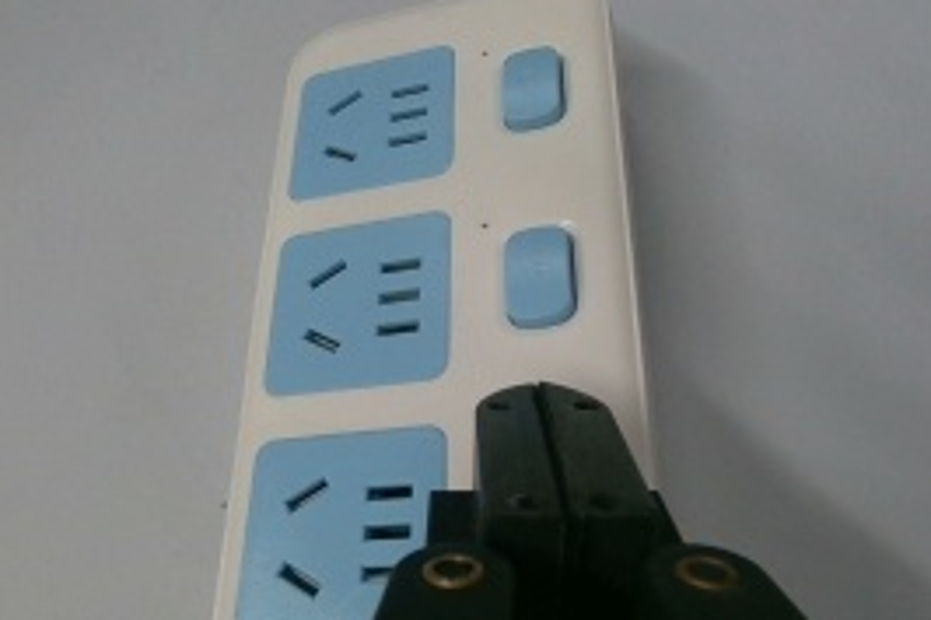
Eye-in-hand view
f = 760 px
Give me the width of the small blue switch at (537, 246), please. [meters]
Approx. 0.011 m
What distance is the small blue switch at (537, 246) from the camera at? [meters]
Approx. 0.129 m
